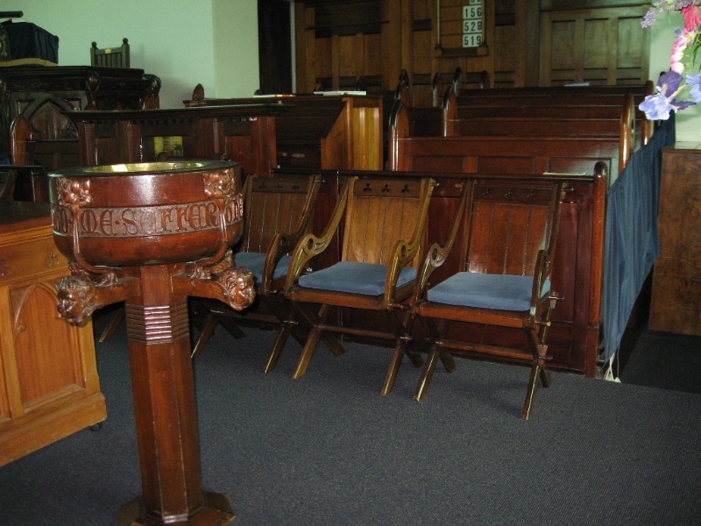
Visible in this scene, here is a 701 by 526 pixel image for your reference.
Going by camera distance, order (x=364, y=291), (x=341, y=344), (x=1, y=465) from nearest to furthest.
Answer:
(x=1, y=465)
(x=364, y=291)
(x=341, y=344)

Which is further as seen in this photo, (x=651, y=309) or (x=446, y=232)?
(x=651, y=309)

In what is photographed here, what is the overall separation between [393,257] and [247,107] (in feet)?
5.09

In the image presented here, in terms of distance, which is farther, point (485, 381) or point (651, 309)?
point (651, 309)

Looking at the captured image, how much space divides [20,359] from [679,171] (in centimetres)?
421

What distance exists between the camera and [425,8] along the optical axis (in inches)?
377

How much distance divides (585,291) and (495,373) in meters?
0.59

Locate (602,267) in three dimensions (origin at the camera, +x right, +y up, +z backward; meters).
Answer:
(1.19, -0.02, -3.56)

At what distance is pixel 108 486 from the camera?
2.66m

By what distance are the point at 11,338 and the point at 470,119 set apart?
454cm

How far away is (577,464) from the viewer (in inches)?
109

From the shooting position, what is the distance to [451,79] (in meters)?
9.44

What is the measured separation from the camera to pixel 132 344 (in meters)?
2.12

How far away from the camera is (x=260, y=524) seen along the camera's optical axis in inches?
93.7

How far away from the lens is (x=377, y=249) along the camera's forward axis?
12.7 ft

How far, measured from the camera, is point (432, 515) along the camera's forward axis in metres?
2.43

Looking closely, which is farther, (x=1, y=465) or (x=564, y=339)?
(x=564, y=339)

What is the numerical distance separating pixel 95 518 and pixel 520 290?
1.90 metres

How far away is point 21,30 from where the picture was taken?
25.3 feet

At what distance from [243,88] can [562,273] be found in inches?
215

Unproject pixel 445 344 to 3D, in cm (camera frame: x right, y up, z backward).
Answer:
(44, -38, -349)

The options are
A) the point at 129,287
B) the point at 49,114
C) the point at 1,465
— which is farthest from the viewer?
the point at 49,114

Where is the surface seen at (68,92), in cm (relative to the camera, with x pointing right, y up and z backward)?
(-264, 160, -706)
